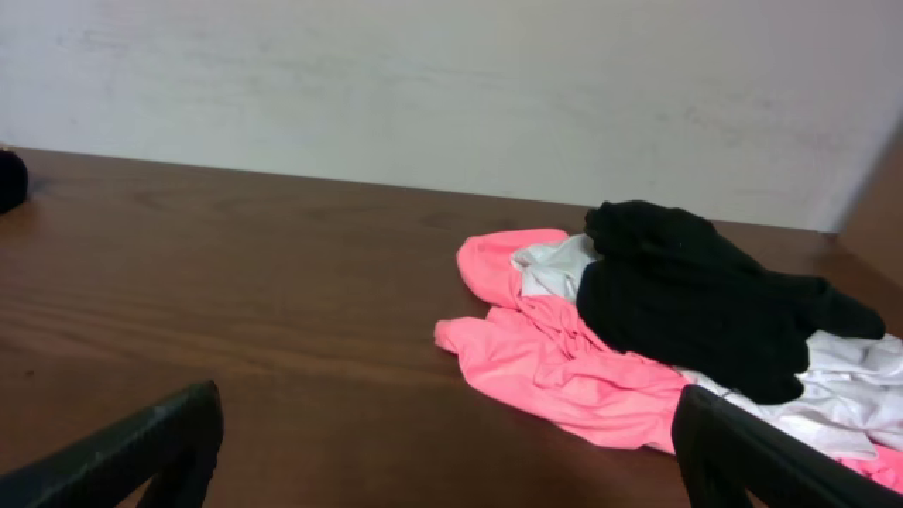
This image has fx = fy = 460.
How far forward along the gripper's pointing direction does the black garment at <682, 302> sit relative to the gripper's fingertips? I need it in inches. 8.1 inches.
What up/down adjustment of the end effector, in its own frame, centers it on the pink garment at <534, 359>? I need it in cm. 13.4 centimeters down.
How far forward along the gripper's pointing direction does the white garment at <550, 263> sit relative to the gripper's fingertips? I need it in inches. 11.9 inches.
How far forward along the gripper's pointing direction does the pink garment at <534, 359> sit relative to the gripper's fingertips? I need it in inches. 7.6 inches.
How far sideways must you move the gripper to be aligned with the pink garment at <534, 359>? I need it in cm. 6.1 centimeters right.
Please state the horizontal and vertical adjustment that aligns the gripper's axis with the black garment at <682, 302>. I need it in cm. 16.3 centimeters right, 9.4 centimeters down.
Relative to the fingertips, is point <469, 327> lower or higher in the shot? Higher.
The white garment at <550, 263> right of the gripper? Yes.
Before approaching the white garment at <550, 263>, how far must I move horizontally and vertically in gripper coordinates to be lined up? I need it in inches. 3.6 inches right, 4.4 inches down.
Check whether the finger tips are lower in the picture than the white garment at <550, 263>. Yes.
